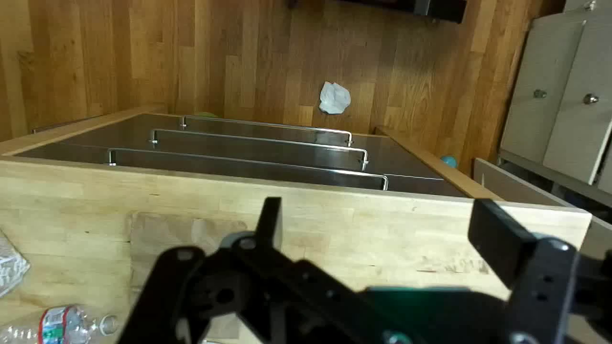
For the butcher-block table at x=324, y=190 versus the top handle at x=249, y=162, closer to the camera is the butcher-block table.
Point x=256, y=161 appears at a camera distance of 66.5 centimetres.
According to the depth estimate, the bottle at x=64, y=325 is 52.2 centimetres from the camera.
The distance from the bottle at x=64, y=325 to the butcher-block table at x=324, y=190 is 43.5 centimetres.
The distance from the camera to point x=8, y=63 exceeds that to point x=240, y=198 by 77.1 centimetres.
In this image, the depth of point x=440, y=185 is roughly 68.7 centimetres.
